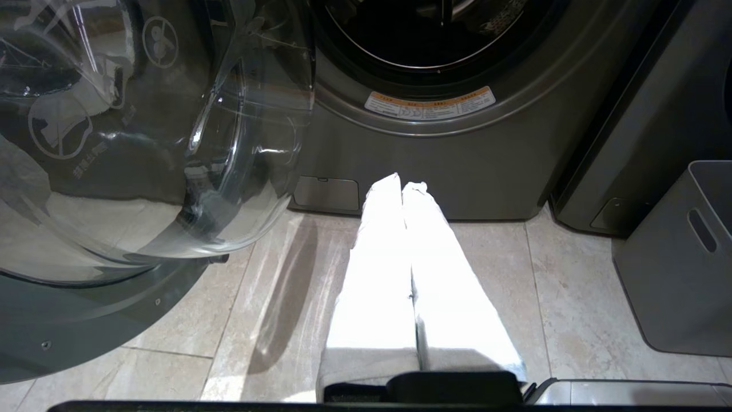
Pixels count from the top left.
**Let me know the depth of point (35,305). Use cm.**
28.0 centimetres

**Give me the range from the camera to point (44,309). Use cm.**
28.6 centimetres

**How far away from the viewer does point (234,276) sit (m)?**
0.853 metres

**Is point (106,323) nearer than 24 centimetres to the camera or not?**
no

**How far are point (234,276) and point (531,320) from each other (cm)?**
65.8 centimetres

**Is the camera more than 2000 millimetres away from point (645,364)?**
no

